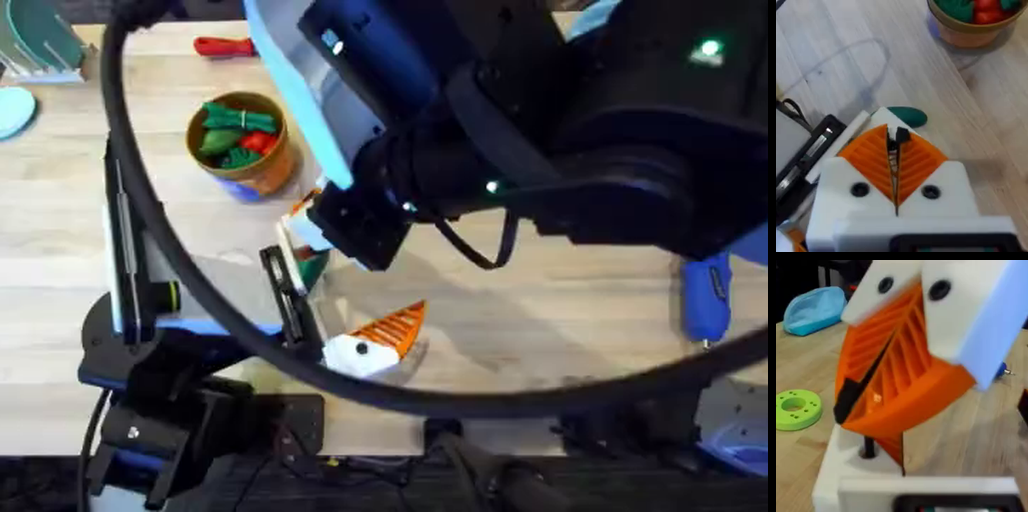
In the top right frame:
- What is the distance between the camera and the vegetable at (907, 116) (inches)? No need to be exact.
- 15 in
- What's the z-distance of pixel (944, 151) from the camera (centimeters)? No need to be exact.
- 40 cm
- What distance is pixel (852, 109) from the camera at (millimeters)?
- 414 mm
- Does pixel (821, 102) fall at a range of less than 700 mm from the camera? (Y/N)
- Y
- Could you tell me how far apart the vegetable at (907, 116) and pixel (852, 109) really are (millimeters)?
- 96 mm
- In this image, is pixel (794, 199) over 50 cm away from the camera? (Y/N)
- N
